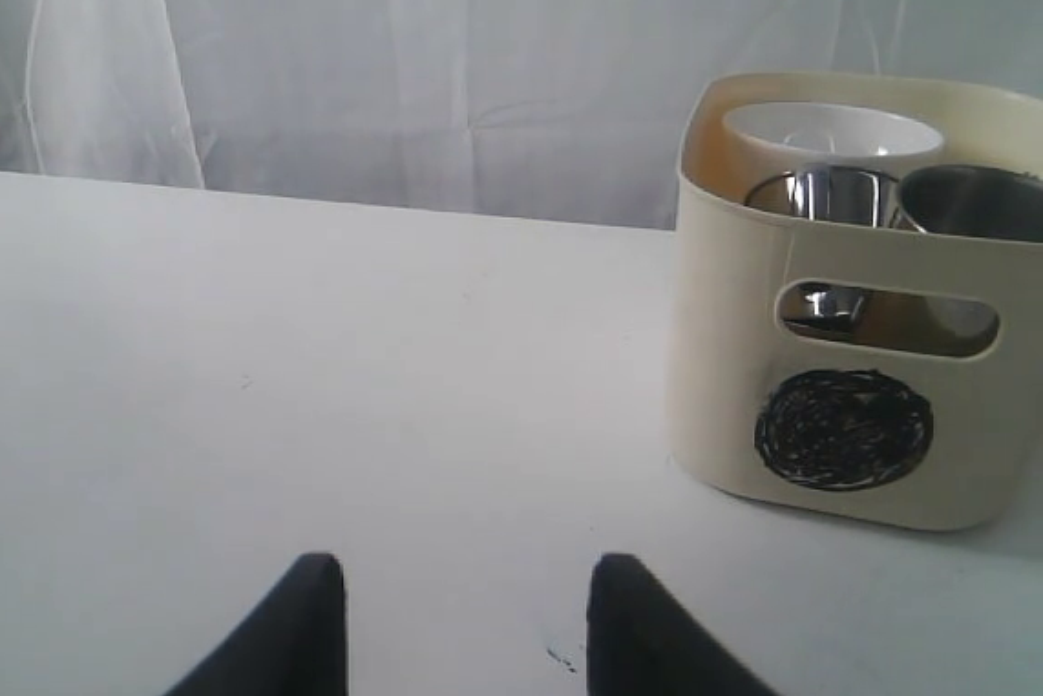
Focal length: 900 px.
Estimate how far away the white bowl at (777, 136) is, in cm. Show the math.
Physical size ≈ 12.9 cm
Edges: (730, 151), (932, 127)
Size in pixels = √((932 − 730)² + (151 − 127)²) = 203 px
Distance = focal length × physical size ÷ size in pixels = 900 × 12.9 ÷ 203 = 57.2 cm
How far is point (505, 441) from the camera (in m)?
0.502
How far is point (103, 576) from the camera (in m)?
0.401
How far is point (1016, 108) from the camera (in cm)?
54.5
